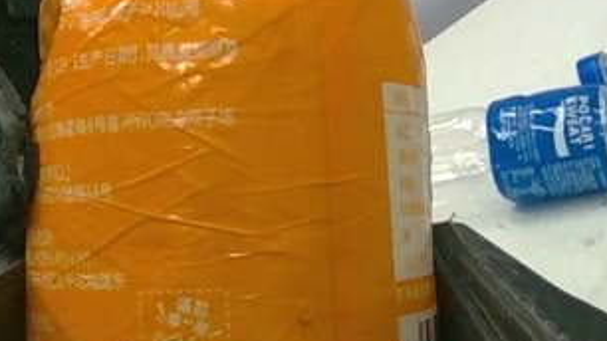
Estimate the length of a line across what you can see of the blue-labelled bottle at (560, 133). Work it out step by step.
True size: about 6.6 cm
Edges: (553, 89), (571, 197)
Size in pixels = sqrt((571 - 553)^2 + (197 - 89)^2) = 109 px
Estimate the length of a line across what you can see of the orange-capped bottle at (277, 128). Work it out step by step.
True size: about 5.3 cm
Edges: (34, 128), (425, 128)
Size in pixels = 425 - 34 = 391 px
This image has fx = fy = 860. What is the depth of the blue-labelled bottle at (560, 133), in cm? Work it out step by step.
Distance from the camera = focal length * true size / size in pixels = 860 * 6.6 / 109 = 52.1 cm
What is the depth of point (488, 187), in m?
0.58
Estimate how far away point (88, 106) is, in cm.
11.0
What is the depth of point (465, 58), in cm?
77.8
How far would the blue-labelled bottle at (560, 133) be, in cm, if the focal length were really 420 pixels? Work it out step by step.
Distance from the camera = focal length * true size / size in pixels = 420 * 6.6 / 109 = 25.4 cm
